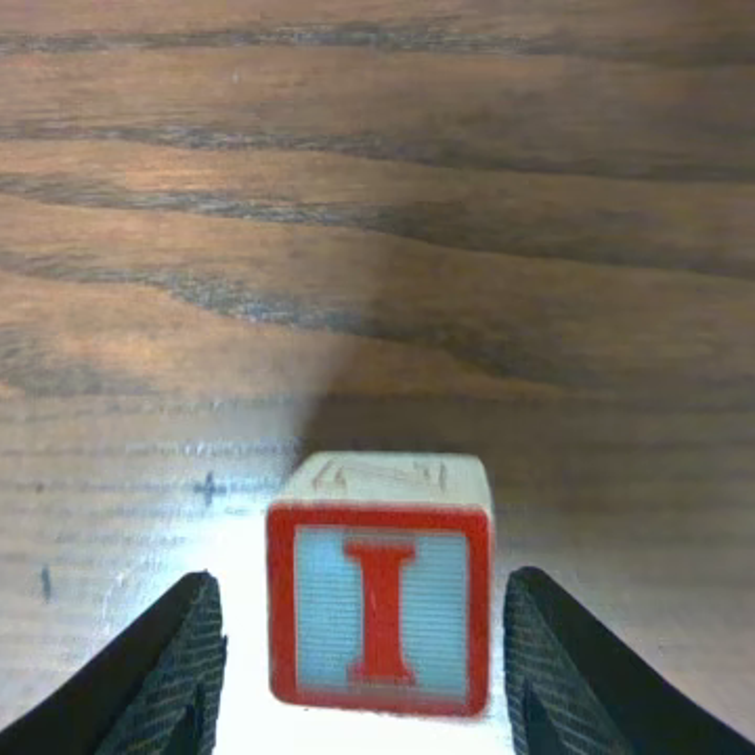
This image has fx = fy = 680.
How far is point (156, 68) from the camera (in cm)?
11.8
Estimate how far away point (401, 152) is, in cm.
11.4
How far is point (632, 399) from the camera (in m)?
0.11
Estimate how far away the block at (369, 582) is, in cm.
8.7
